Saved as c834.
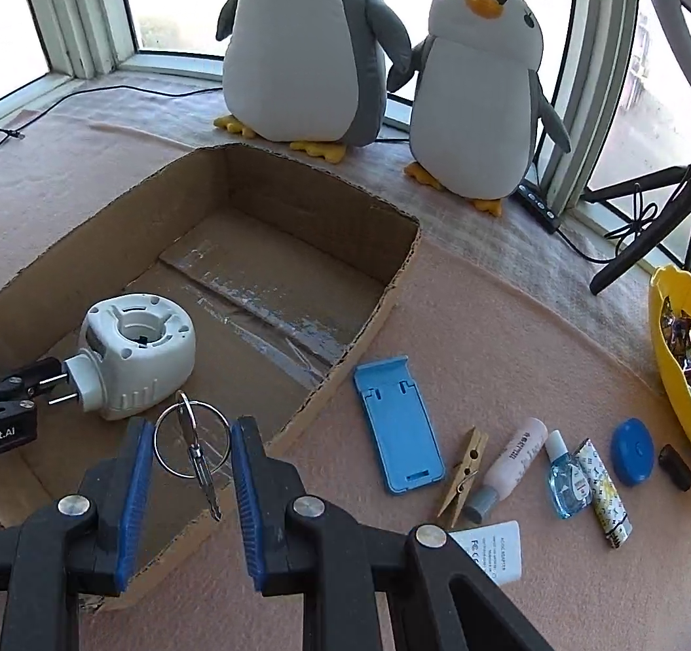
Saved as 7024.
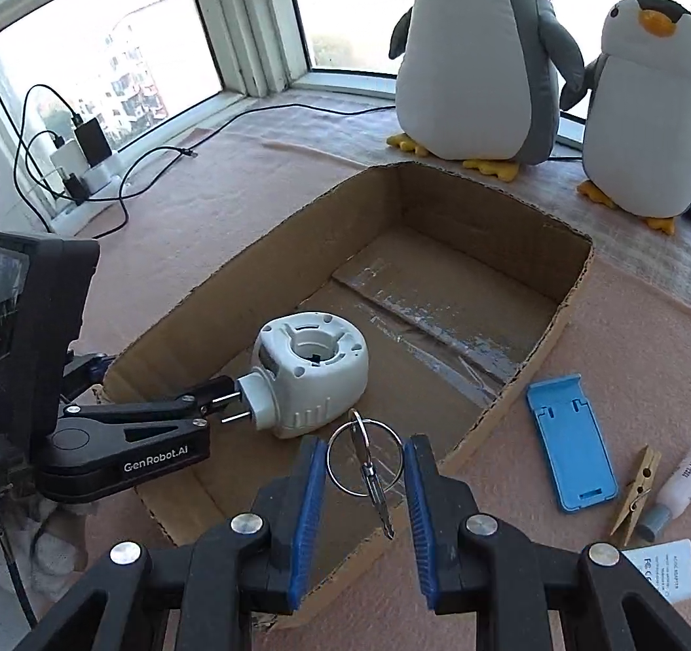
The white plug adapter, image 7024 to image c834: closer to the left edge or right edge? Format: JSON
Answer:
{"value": "left edge"}
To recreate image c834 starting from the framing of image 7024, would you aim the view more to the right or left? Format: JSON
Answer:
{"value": "right"}
